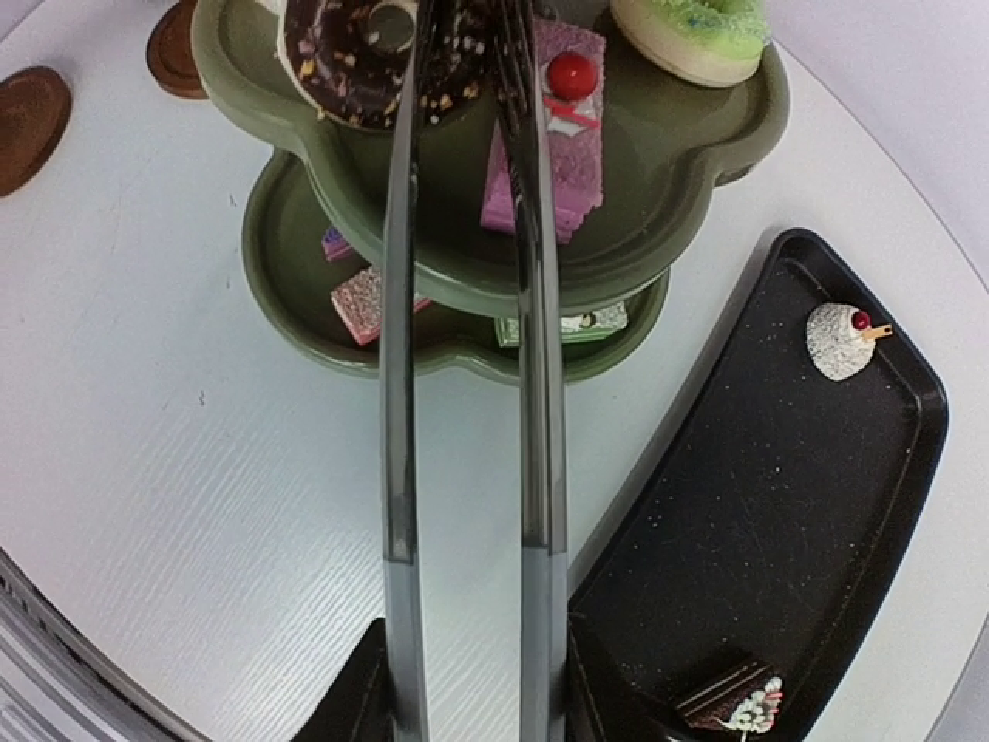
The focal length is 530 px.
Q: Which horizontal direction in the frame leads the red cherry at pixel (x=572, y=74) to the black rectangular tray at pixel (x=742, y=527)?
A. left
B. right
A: B.
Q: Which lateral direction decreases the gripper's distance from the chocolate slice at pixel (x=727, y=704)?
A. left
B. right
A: B.
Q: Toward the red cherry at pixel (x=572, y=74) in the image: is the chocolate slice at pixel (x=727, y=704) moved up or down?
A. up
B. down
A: A.
